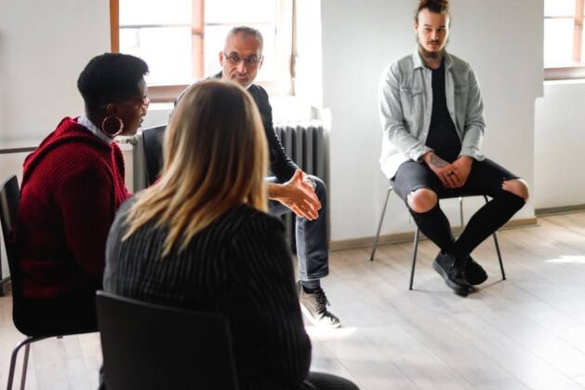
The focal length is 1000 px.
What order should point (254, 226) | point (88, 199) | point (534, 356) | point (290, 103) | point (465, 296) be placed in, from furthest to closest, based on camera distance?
point (290, 103) > point (465, 296) > point (534, 356) > point (88, 199) > point (254, 226)

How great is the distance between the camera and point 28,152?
190 inches

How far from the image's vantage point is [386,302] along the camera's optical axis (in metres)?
4.56

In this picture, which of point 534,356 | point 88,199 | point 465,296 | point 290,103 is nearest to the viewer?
point 88,199

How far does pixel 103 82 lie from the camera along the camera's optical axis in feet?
9.59

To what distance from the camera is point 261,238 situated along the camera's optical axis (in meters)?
1.90

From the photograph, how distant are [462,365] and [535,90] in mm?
2525

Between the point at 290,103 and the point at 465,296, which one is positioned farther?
the point at 290,103

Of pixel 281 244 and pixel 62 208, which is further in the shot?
pixel 62 208

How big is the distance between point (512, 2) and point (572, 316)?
7.03 ft

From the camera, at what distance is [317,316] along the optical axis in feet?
14.1

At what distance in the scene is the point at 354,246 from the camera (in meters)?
5.57

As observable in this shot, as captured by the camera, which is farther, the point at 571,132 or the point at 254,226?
the point at 571,132

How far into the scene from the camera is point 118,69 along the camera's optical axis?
9.61 feet

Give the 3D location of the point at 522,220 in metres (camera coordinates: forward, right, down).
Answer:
(5.91, 1.37, 0.15)

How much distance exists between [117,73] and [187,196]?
3.49ft

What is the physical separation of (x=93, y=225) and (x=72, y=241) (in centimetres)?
8

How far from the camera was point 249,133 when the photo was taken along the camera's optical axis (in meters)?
2.00

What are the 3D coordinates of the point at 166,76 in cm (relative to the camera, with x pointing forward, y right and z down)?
(548, -68, -64)

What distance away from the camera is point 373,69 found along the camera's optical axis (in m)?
5.48

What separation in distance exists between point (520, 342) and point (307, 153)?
1818 mm

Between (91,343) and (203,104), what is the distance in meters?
2.37

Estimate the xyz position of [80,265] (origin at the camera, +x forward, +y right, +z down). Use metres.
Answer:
(2.85, -0.59, 0.20)
